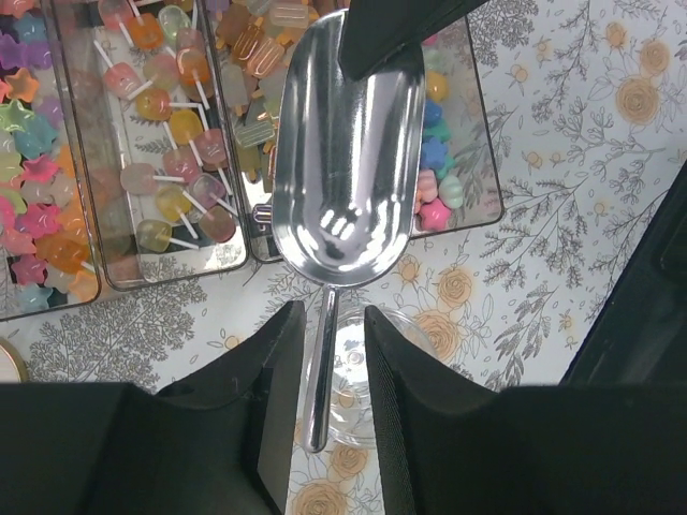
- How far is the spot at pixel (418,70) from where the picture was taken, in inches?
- approx. 6.7 in
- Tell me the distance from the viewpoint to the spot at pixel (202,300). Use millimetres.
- approx. 291 mm
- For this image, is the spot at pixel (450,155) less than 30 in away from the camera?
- yes
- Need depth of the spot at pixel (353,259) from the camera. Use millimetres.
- approx. 171 mm
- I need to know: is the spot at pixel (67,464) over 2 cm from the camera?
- yes
